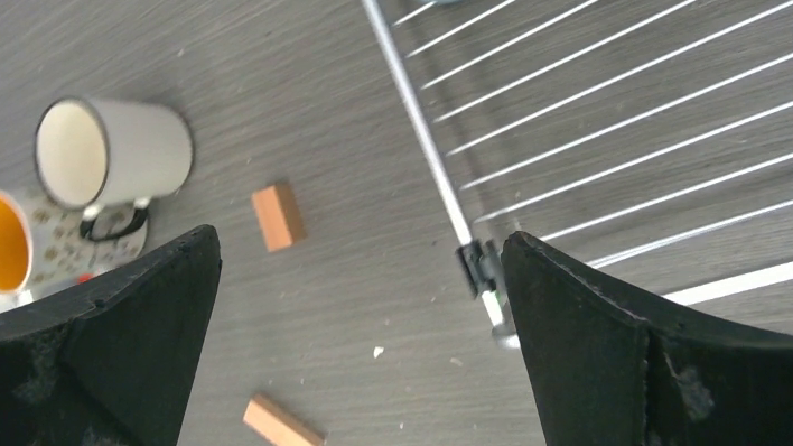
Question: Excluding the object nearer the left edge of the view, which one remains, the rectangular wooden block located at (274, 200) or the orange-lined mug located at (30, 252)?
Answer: the rectangular wooden block

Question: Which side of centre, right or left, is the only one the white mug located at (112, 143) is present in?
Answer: left

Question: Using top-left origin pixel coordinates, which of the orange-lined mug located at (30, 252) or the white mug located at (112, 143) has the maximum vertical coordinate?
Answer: the orange-lined mug

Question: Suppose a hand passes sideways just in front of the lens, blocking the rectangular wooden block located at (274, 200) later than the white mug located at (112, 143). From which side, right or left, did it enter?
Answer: left

